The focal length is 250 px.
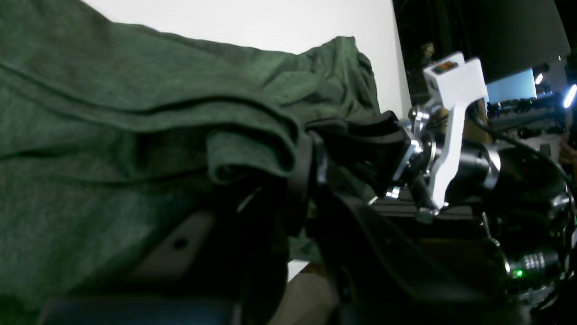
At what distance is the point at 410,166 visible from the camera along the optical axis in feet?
0.669

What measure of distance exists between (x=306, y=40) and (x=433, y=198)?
21.4 cm

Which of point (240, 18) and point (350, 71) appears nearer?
point (240, 18)

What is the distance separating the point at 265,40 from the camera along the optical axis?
0.771ft

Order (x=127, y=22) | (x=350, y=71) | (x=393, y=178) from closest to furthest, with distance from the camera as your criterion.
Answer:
(x=127, y=22) < (x=393, y=178) < (x=350, y=71)

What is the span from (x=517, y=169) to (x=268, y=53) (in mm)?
245

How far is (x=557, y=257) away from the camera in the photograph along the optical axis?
212 mm

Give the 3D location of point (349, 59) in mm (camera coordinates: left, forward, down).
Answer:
(-76, 332, -143)

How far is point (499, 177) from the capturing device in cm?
21.1

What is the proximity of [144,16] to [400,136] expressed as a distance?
202 mm

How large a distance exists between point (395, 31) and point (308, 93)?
1.261 feet

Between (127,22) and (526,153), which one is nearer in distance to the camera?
(127,22)

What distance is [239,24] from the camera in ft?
0.701

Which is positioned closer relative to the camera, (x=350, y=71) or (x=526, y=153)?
(x=526, y=153)

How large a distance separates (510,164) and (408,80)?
366mm

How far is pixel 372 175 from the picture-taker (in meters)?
0.211

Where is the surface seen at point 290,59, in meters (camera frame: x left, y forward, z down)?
(0.002, 0.250, -0.107)

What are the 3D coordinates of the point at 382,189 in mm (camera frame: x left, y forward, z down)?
(-78, 215, 21)

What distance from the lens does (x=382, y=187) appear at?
0.214 metres

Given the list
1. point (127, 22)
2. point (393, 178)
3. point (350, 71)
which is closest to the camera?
point (127, 22)

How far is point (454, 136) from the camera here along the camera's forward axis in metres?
0.190

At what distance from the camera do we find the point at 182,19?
178 millimetres

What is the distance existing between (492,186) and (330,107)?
6.56 inches
